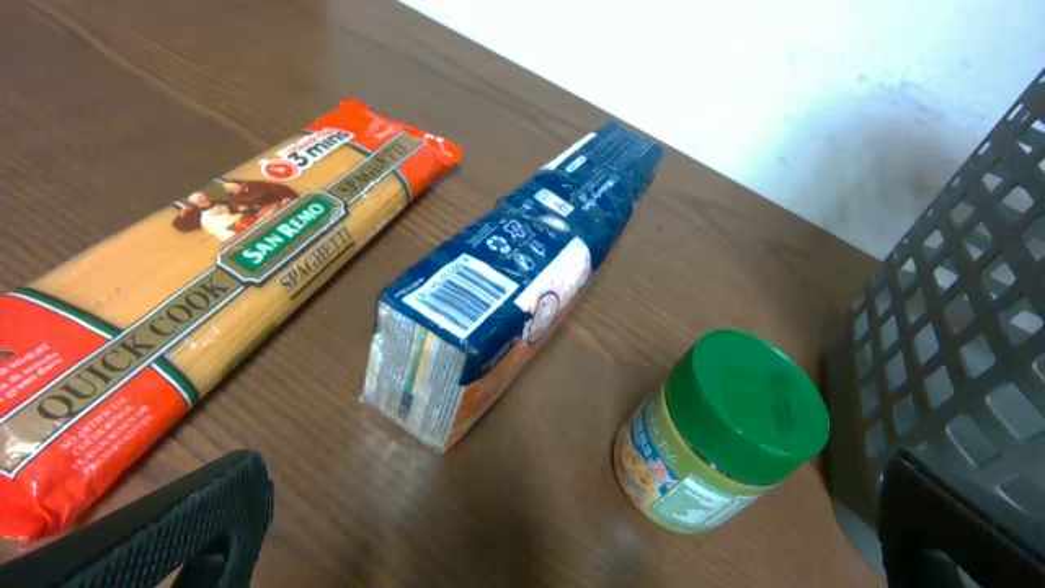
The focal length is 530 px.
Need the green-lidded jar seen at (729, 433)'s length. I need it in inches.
3.9in
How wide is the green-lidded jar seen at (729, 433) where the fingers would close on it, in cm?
6.2cm
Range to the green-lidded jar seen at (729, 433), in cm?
21.1cm
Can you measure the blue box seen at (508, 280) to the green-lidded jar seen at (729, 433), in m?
0.112m
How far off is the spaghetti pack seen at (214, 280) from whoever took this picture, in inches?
9.4in
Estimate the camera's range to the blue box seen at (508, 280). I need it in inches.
9.4in
